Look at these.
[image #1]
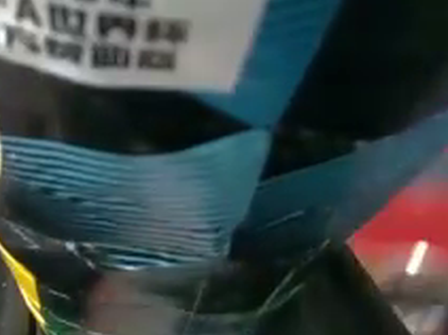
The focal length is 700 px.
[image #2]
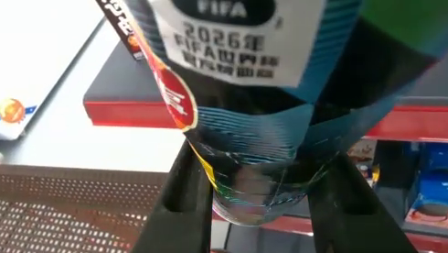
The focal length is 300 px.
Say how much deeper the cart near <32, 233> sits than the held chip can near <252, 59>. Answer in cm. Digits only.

42.8

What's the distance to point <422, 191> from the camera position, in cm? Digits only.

51.0

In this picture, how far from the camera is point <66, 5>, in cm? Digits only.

175.7

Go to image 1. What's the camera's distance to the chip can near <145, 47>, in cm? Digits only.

4.4

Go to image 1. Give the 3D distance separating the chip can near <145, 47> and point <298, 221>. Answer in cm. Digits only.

2.6

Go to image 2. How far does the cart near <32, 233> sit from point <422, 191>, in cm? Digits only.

65.2

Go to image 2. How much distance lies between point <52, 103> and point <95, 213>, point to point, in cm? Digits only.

142.9

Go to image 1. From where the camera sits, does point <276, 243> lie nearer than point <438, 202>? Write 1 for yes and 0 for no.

1

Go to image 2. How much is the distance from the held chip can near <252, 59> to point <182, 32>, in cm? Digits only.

1.1

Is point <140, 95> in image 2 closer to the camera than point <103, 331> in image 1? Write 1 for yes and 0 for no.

0

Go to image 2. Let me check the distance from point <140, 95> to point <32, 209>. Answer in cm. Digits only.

27.9

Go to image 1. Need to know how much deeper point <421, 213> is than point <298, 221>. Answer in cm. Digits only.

27.4

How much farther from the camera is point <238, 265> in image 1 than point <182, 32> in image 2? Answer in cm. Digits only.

2.6

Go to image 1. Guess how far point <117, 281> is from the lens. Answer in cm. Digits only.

7.0

